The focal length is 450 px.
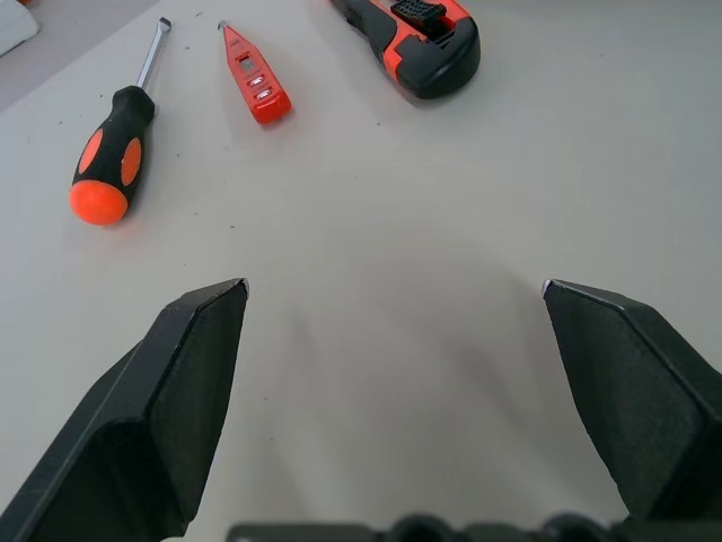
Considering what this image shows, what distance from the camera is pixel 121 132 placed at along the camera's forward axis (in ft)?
0.638

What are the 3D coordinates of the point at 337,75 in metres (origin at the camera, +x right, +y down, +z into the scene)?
(-0.010, -0.085, 0.190)

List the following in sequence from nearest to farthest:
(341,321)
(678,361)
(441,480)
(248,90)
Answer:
(678,361) → (441,480) → (341,321) → (248,90)

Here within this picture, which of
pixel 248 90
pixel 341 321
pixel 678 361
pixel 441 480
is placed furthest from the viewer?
pixel 248 90

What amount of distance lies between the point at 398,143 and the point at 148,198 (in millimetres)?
114

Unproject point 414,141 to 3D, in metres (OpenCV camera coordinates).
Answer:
(0.019, -0.046, 0.156)

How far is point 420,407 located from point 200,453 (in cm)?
5.4

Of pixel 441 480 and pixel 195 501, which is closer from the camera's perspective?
pixel 195 501

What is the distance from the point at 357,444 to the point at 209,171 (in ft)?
0.440

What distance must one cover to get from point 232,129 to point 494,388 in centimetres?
15.9

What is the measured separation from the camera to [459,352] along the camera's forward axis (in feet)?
0.366

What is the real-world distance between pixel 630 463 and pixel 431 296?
6.2 cm

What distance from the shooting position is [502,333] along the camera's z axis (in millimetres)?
110

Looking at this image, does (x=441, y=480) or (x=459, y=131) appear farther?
(x=459, y=131)

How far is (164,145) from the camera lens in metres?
0.213

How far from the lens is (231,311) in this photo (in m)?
0.094

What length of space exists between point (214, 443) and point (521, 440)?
0.208 ft

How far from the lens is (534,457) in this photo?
3.69 inches

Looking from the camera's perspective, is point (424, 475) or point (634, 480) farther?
point (424, 475)

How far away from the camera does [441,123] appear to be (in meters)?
0.156

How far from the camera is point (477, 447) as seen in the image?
99mm

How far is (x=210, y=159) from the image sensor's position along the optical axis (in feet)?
0.635

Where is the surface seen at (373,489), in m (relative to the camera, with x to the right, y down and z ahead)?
(0.003, 0.049, 0.102)
